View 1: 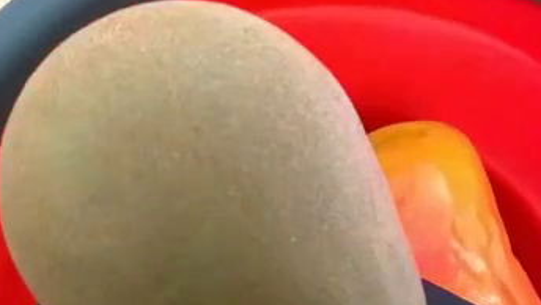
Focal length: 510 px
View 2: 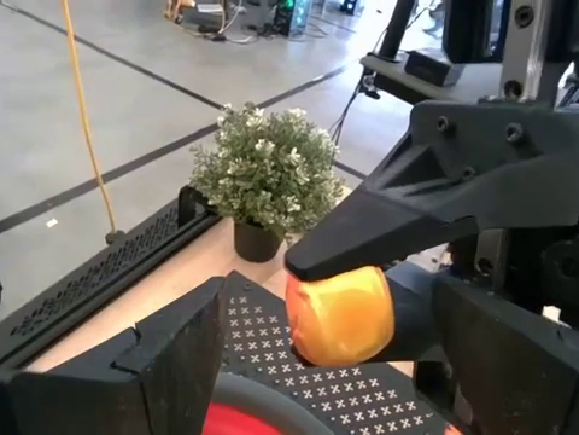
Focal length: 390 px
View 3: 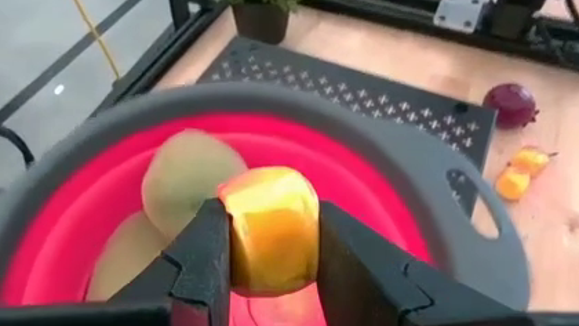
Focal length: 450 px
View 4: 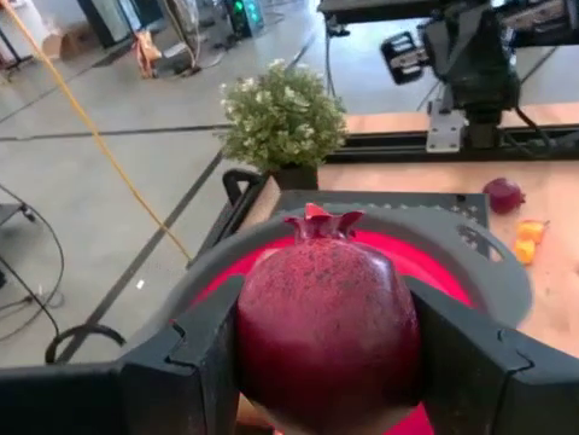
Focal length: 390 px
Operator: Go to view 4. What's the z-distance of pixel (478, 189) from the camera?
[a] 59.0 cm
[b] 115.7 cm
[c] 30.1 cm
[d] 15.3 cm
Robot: [a]
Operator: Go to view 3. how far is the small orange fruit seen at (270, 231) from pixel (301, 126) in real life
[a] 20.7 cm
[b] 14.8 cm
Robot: [b]
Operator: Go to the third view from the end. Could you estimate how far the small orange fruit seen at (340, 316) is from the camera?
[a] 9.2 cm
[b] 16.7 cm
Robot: [a]
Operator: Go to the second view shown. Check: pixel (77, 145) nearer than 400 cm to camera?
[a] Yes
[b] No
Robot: [a]
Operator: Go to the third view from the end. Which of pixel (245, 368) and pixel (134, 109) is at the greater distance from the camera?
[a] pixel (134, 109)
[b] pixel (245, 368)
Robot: [a]
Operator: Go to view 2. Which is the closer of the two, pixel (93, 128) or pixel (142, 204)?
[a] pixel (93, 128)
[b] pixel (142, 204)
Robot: [b]
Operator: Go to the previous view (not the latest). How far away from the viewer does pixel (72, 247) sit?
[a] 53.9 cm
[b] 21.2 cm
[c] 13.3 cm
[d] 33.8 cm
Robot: [b]
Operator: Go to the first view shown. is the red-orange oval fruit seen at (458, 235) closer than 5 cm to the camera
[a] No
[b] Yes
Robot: [a]
